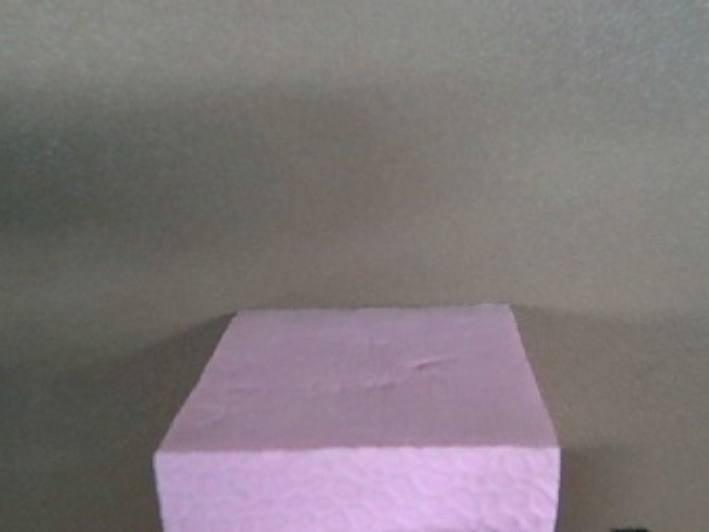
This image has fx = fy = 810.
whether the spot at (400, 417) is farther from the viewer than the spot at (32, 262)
No
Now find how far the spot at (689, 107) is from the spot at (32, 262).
5.6in
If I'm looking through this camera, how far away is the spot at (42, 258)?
7.1in
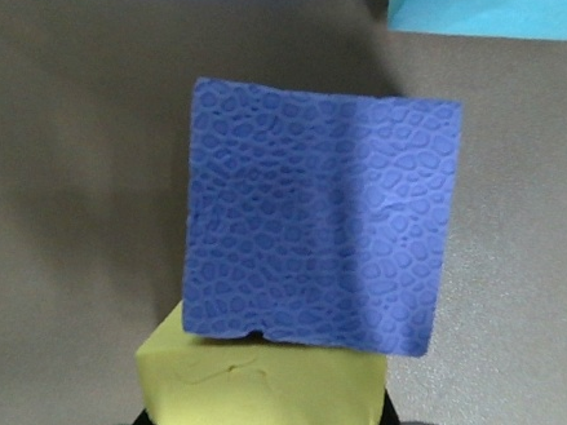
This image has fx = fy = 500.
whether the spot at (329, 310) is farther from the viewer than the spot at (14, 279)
No
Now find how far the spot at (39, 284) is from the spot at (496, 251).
6.5in
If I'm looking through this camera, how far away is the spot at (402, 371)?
7.0in
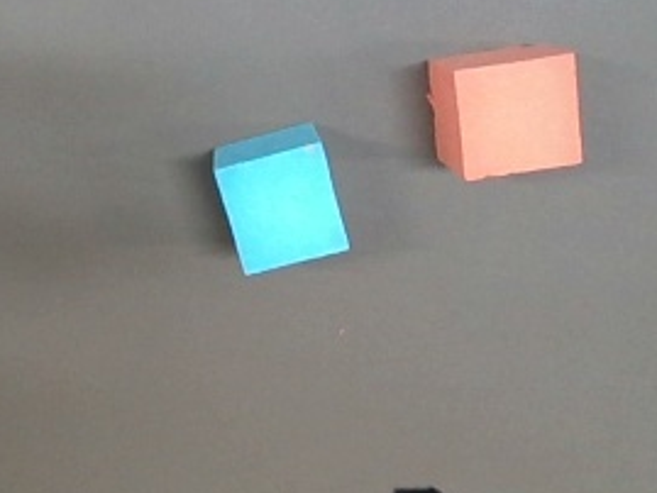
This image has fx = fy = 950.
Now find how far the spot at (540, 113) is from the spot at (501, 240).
4.1in
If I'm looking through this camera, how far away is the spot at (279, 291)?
22.5in
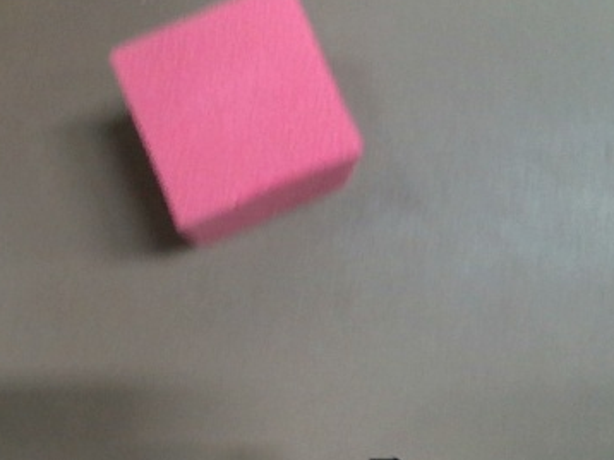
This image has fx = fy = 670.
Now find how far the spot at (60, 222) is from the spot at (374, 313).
4.9in
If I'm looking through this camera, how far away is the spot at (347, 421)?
9.7in
